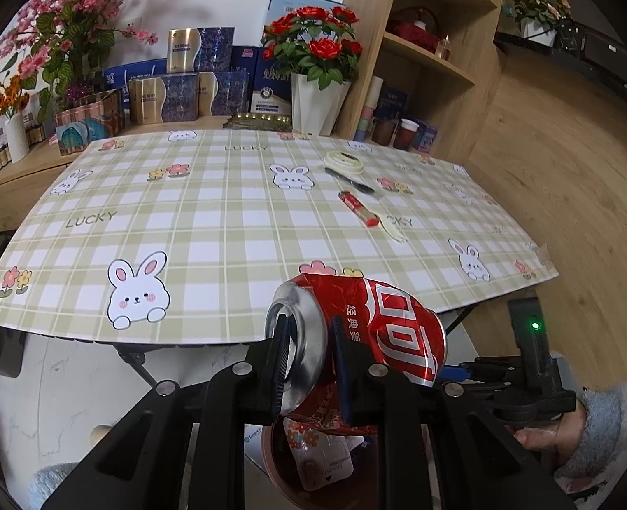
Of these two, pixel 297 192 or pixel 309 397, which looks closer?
pixel 309 397

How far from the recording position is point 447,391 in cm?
6.3

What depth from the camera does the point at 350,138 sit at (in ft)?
2.319

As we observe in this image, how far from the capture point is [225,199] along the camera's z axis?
0.346 metres

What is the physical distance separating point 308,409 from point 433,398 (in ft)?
0.180

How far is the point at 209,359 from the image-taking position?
63.4 centimetres

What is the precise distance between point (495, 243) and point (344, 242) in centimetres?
37.8

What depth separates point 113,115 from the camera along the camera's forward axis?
0.487 m

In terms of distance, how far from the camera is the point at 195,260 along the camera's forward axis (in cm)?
25.6

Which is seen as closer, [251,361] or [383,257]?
[251,361]

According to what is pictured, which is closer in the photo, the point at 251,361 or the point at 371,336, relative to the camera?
the point at 251,361

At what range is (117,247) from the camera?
239 mm

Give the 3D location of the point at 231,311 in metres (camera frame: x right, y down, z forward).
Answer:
(-0.077, 0.052, 0.225)

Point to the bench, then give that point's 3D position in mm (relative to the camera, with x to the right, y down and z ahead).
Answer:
[228, 238], at (-102, -20, 292)

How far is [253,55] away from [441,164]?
2.466 feet

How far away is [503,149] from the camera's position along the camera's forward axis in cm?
67.3

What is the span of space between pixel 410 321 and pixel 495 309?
0.898 meters

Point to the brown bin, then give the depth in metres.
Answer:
(286, 468), 0.325 metres

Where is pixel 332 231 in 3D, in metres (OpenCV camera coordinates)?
(0.026, -0.031, 0.342)
